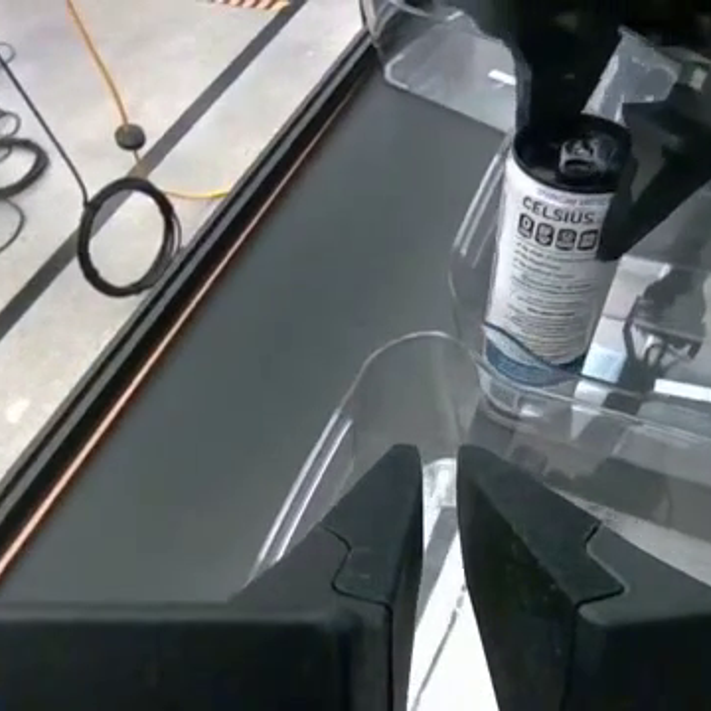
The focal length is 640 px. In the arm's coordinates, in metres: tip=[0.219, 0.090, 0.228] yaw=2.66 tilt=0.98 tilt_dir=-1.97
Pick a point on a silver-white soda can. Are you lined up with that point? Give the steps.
Silver-white soda can: pixel (555, 257)
Where the gripper would land if it went straight down: (475, 697)
Error right in the image ~ 0.046 m
Error up in the image ~ 0.137 m
Image right, in the arm's axes = (cos(yaw), sin(yaw)) = (cos(2.66), sin(2.66)) = (-0.886, 0.463)
Image up, in the arm's axes = (-sin(yaw), cos(yaw)) = (-0.463, -0.886)
Move = error right * image right + error up * image up = 0.046 * (-0.886, 0.463) + 0.137 * (-0.463, -0.886) = (-0.104, -0.100) m
New position = tip + move = (0.219, 0.090) + (-0.104, -0.100) = (0.115, -0.010) m
Length of the move = sqrt((-0.104)**2 + (-0.100)**2) = 0.144 m
Lined up (within 0.02 m)? 0.144 >= 0.02, so no
